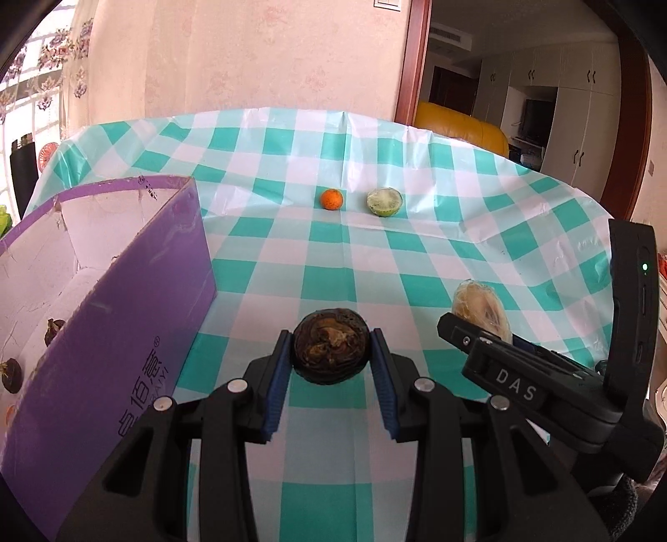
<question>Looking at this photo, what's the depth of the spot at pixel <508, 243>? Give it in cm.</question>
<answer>36.5 cm</answer>
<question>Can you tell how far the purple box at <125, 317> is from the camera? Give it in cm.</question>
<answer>9.6 cm</answer>
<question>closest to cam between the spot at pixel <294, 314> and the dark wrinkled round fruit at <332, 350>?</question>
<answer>the dark wrinkled round fruit at <332, 350></answer>
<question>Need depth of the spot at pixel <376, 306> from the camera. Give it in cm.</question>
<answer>25.6 cm</answer>
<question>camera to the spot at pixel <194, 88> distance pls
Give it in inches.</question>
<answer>26.2 in</answer>
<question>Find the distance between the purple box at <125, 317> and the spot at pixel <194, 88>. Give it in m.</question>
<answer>1.000 m</answer>
